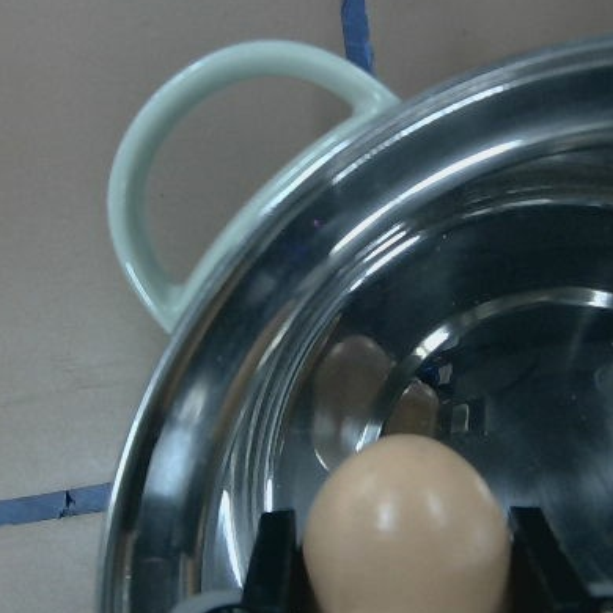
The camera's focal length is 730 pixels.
**Distance, please: fingertips to the tan egg at (407, 536). Measure in m. Just the number.**
0.028

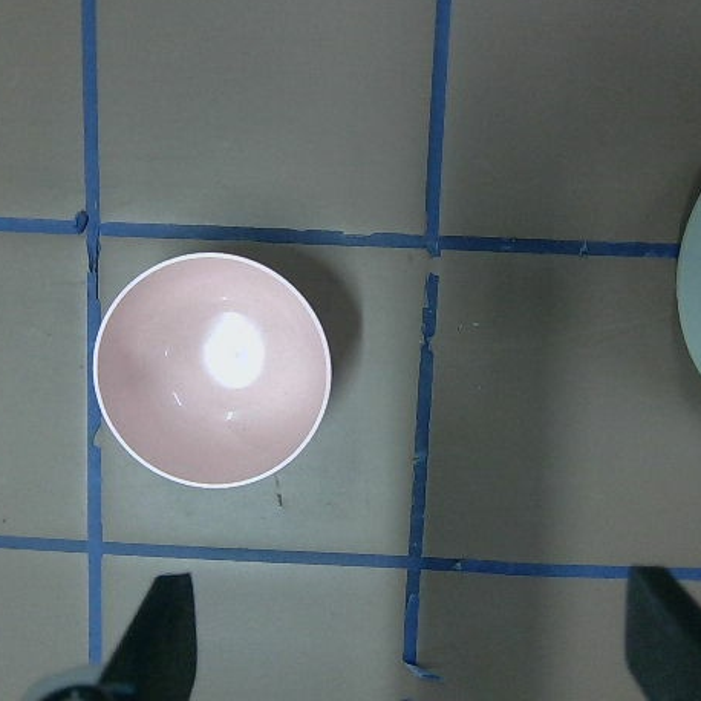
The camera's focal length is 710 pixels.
**Distance, please: fingertips to the pink bowl at (215, 371). Measure in m. Just the number.**
0.368

